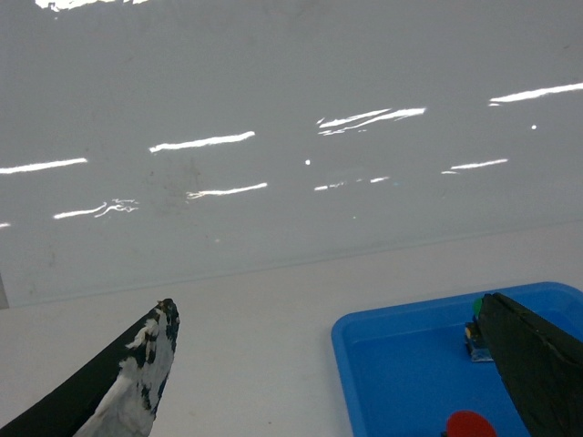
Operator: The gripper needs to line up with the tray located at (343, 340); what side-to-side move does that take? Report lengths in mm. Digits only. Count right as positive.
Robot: +48
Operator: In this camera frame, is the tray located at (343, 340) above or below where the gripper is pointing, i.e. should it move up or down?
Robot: down
